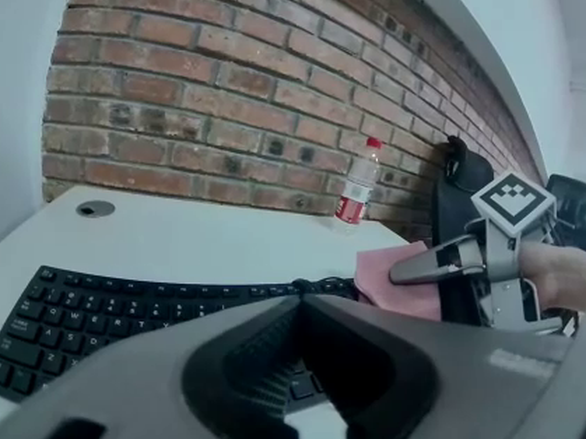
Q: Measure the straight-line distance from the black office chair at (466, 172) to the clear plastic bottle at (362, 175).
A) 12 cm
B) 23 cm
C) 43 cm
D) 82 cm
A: C
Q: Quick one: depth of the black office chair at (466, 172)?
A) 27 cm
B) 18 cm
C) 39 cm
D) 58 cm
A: D
